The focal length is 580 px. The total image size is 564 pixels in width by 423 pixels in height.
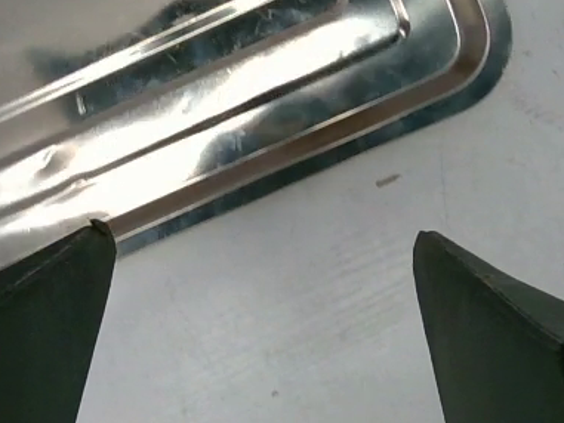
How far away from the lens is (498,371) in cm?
9.3

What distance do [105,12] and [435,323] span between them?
0.213 m

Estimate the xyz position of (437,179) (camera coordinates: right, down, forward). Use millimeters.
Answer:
(76, -16, 284)

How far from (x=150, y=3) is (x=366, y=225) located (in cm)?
14.8

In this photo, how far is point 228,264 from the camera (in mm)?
290

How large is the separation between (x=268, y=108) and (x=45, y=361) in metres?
0.184

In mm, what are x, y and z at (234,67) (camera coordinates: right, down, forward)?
(-22, -68, 271)

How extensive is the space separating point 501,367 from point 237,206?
0.657 ft

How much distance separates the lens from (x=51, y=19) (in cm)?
26.6

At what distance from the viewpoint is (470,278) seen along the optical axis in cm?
10.7

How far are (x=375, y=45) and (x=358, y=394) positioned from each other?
175 mm

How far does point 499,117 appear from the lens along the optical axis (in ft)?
0.913

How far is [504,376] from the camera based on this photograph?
0.091 metres

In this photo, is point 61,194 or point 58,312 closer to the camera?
point 58,312

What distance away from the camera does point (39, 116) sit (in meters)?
0.274

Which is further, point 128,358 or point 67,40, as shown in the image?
point 128,358

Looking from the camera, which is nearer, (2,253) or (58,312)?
(58,312)

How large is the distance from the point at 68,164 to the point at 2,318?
7.68 inches

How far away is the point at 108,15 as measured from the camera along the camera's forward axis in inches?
10.46

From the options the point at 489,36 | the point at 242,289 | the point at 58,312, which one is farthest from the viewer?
the point at 242,289

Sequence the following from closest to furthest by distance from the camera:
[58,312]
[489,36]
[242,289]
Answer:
[58,312]
[489,36]
[242,289]

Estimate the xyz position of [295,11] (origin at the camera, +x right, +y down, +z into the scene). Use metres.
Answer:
(0.006, -0.094, 0.266)

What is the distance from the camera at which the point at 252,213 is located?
28.6cm
